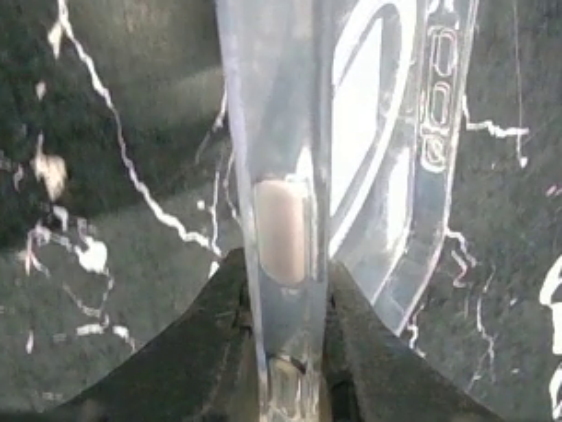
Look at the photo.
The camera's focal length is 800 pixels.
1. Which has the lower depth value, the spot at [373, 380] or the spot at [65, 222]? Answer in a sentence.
Comparing the spot at [373, 380] and the spot at [65, 222], the smaller distance from the camera belongs to the spot at [373, 380].
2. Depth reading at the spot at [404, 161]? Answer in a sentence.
Relative to the camera, the spot at [404, 161] sits at a depth of 183 mm.
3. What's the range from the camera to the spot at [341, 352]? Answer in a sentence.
The image puts the spot at [341, 352] at a depth of 94 mm.
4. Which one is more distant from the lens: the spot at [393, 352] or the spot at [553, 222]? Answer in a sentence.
Of the spot at [393, 352] and the spot at [553, 222], the more distant from the viewpoint is the spot at [553, 222].
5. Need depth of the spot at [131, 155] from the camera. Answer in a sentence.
The spot at [131, 155] lies at roughly 157 mm from the camera.
